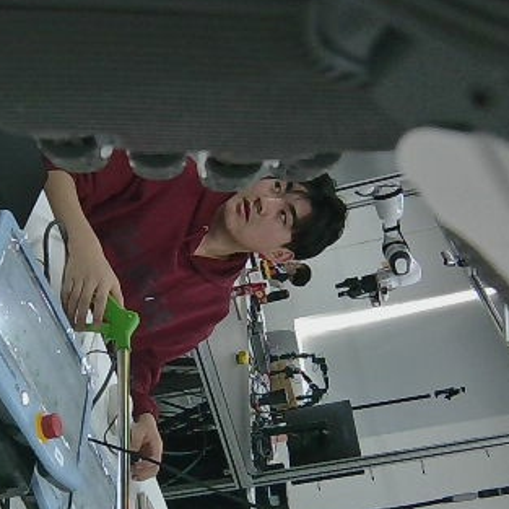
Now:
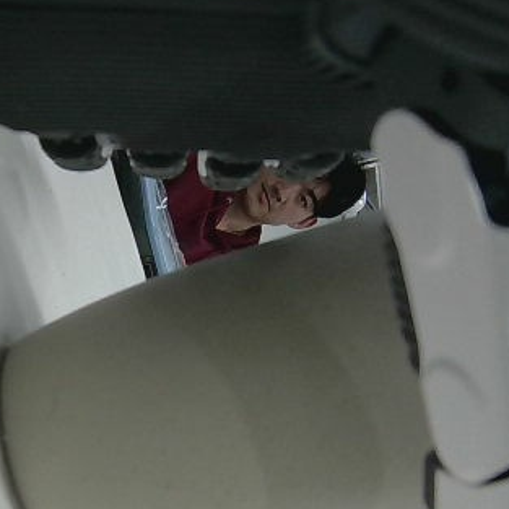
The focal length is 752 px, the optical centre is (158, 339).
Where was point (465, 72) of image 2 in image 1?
on the gripper
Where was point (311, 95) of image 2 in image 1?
on the gripper
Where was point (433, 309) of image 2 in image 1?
out of view
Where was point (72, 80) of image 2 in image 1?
on the gripper
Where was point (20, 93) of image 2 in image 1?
on the gripper
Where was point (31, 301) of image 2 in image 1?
out of view
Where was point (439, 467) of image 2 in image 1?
on the gripper
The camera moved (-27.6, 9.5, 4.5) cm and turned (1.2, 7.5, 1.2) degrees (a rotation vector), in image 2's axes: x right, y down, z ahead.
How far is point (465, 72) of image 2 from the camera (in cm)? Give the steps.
Same point in image 1: it moves with the camera, so can't triangulate
Estimated depth ~ 7.0 cm
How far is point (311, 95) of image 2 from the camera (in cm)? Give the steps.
Same point in image 1: it moves with the camera, so can't triangulate
Estimated depth ~ 8.8 cm
